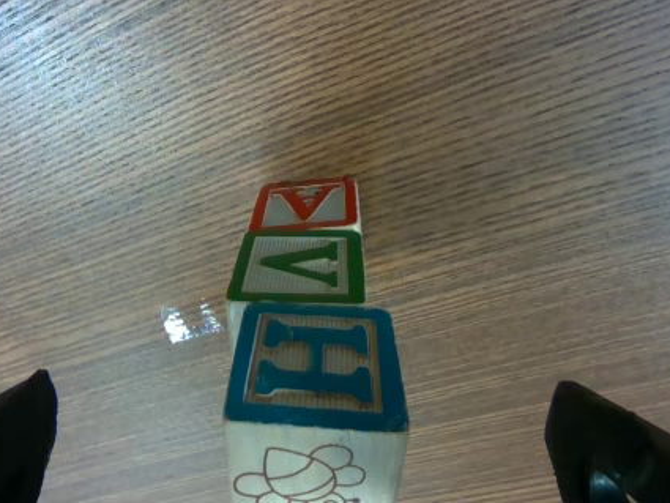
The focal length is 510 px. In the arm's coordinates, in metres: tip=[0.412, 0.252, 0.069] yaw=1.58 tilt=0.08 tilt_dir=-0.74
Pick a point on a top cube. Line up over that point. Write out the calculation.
Top cube: at (314, 204)
Going straight down, the gripper lands at: (299, 405)
Error right in the picture ≈ 0.000 m
Error up in the picture ≈ 0.012 m
Picture right, in the arm's axes = (cos(yaw), sin(yaw)) = (cos(1.58), sin(1.58)) = (-0.009, 1.000)
Picture up, in the arm's axes = (-sin(yaw), cos(yaw)) = (-1.000, -0.009)
Move = error right × picture right + error up × picture up = 0.000 × (-0.009, 1.000) + 0.012 × (-1.000, -0.009) = (-0.012, 0.000) m
New position = tip + move = (0.412, 0.252) + (-0.012, 0.000) = (0.400, 0.252) m
Distance to move = √((-0.012)² + 0.000²) = 0.012 m
Lined up before moving (within 0.02 m)? 0.012 < 0.02, so yes
